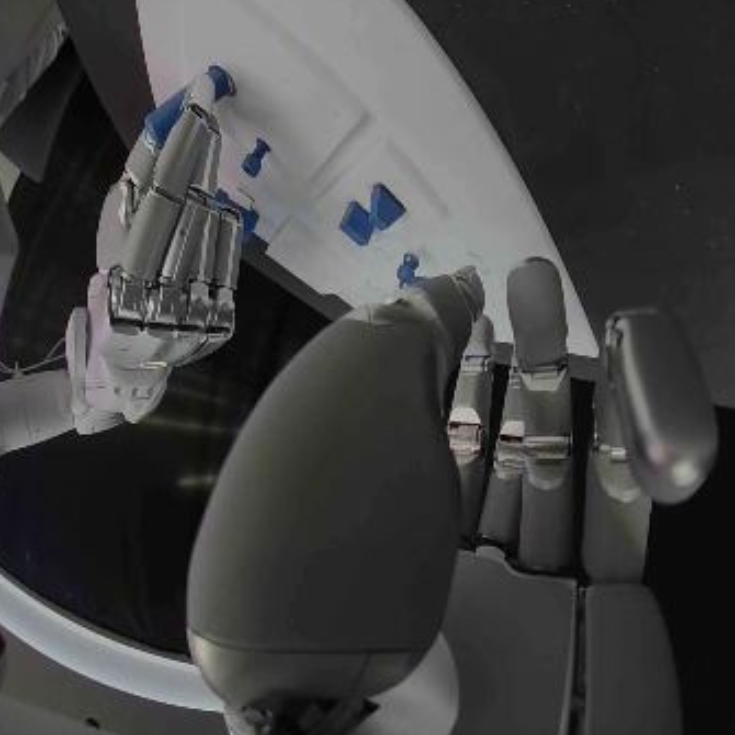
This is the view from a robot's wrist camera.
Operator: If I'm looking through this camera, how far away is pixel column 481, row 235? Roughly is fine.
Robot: 18 cm
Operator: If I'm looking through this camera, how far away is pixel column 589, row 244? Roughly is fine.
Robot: 13 cm
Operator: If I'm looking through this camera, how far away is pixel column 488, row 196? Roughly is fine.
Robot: 15 cm
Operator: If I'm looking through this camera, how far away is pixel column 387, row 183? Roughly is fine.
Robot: 17 cm
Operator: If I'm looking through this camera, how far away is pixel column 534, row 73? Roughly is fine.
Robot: 8 cm
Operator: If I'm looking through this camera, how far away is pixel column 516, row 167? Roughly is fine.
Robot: 13 cm
